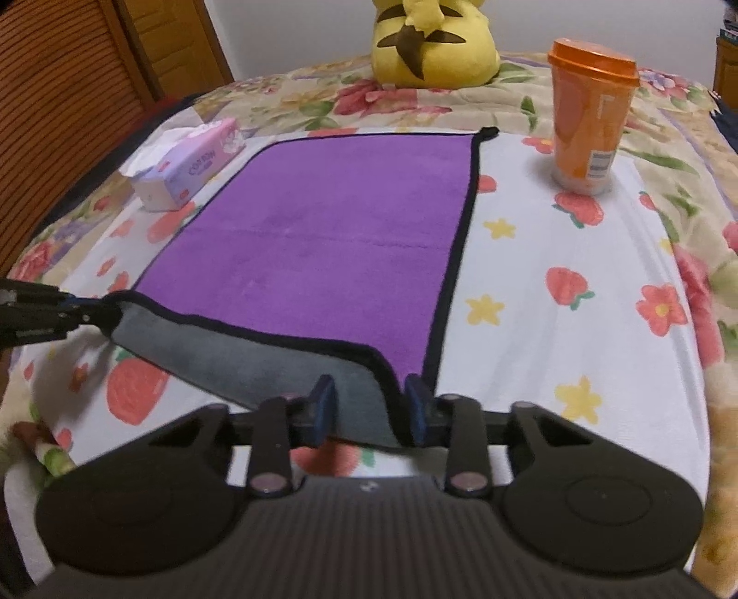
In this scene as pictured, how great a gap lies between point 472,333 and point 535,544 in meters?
0.167

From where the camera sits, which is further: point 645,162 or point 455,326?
point 645,162

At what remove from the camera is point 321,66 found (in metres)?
0.792

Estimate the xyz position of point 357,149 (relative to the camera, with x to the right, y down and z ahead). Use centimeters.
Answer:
(-1.6, -17.7, 36.8)

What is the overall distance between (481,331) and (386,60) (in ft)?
1.759

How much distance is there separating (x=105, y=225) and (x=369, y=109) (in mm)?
507

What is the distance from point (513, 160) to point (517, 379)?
0.802 feet

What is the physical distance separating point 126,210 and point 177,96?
1366mm

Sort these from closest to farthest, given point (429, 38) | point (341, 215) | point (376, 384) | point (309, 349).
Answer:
point (376, 384)
point (309, 349)
point (341, 215)
point (429, 38)

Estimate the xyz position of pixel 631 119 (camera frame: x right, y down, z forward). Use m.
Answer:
(0.433, -0.305, 0.380)

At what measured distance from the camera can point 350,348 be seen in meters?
0.186

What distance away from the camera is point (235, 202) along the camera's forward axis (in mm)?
347

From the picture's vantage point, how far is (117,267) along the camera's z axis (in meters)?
0.334

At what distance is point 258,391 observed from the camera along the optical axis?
18.4cm

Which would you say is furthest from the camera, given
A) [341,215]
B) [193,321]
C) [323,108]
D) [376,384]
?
[323,108]

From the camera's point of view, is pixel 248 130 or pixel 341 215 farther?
pixel 248 130

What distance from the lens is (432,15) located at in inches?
15.54

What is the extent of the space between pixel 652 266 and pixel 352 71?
78.5 centimetres

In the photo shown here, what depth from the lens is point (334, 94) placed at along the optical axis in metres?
0.621

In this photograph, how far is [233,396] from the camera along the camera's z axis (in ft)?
0.632

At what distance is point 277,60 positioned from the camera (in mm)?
1456

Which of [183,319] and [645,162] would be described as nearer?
[183,319]

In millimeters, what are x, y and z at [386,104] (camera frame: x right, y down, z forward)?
(26, -337, 510)
